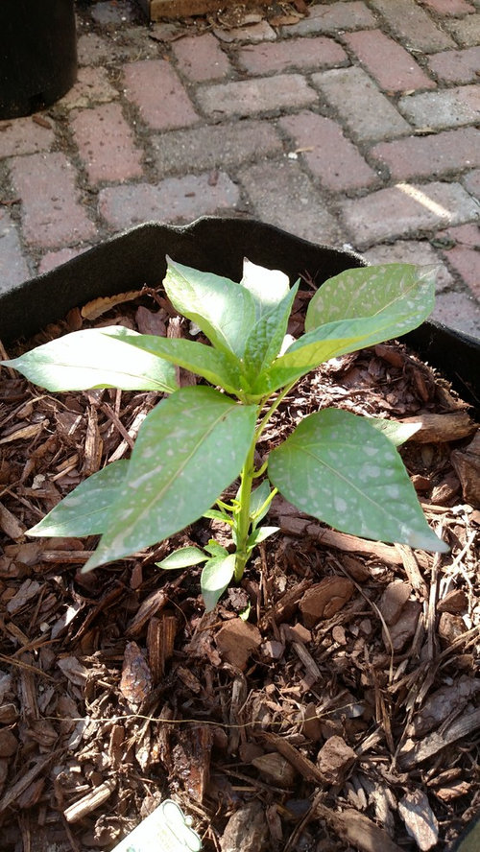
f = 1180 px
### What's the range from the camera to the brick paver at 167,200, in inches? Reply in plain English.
The range from the camera to the brick paver at 167,200 is 65.4 in.

